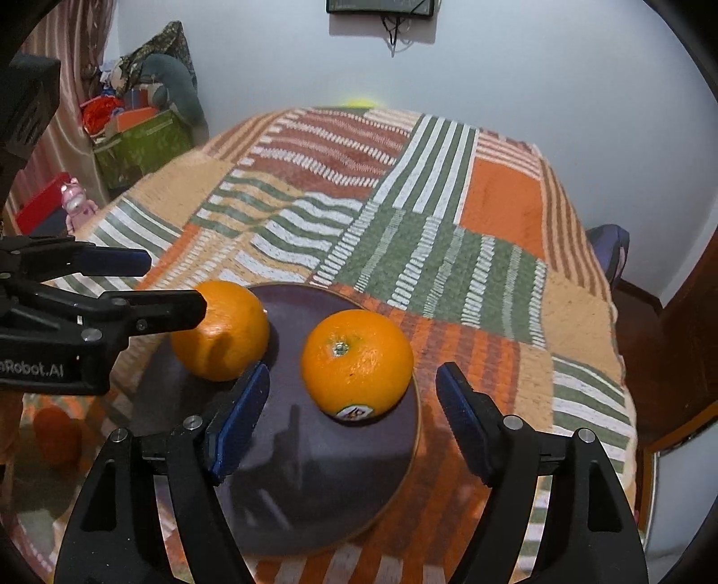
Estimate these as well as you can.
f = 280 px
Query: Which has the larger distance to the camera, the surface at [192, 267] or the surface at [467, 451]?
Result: The surface at [192, 267]
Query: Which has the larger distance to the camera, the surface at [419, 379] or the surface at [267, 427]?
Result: The surface at [419, 379]
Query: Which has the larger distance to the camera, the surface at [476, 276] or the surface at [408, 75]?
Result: The surface at [408, 75]
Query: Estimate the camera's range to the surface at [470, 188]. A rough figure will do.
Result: 0.32 meters
